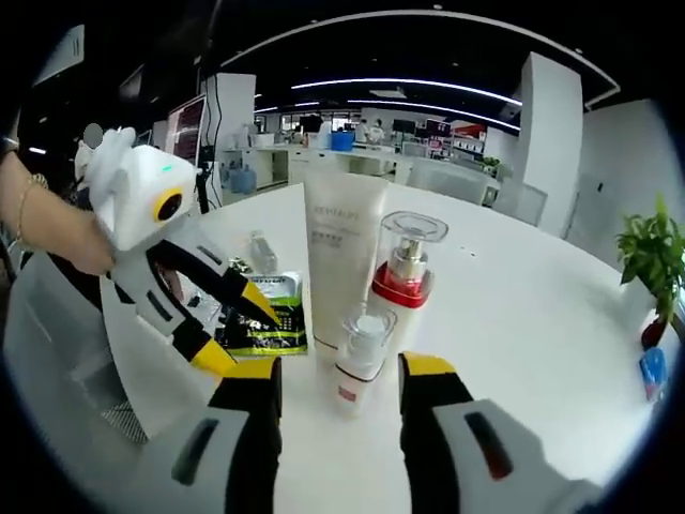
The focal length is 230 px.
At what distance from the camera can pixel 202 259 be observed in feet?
0.530

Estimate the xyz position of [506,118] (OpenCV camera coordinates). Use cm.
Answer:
(416.2, -345.9, 365.1)

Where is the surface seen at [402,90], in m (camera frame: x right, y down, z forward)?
(1.570, -4.172, 4.367)

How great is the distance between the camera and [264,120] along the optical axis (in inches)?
187.97

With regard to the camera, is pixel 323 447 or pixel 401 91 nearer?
pixel 323 447

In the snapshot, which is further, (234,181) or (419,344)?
(234,181)

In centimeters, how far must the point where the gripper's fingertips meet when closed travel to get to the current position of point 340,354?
1.2

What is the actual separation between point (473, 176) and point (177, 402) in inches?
52.73

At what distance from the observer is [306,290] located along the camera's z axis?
32.5 cm

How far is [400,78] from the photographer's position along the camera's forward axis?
346.5 cm

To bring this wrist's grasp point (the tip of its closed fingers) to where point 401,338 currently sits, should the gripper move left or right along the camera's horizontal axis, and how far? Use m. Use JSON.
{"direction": "right", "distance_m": 0.032}

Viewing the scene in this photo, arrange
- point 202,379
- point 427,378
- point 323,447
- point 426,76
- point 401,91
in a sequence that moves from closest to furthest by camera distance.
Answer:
1. point 427,378
2. point 323,447
3. point 202,379
4. point 426,76
5. point 401,91

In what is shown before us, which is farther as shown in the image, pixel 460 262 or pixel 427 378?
pixel 460 262

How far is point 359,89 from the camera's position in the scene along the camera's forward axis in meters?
4.418

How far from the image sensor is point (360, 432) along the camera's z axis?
6.09 inches

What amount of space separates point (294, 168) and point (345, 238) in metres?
3.112

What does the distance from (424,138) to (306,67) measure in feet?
10.113

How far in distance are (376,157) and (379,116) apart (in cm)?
336.1

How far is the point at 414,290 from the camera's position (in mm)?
131

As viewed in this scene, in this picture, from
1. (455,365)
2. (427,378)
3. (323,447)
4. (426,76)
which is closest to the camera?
(427,378)

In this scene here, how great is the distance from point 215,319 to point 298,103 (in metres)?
6.006

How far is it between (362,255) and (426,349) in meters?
0.166

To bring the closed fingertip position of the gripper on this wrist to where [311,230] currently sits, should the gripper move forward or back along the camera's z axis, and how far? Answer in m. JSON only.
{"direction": "forward", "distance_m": 0.032}

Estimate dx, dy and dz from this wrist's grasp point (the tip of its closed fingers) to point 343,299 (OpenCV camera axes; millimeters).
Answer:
(-9, -22, 46)

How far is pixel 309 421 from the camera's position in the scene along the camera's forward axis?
0.532 ft

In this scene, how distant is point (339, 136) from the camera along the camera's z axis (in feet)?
8.738

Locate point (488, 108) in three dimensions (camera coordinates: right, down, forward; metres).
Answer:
(3.686, -3.680, 3.770)
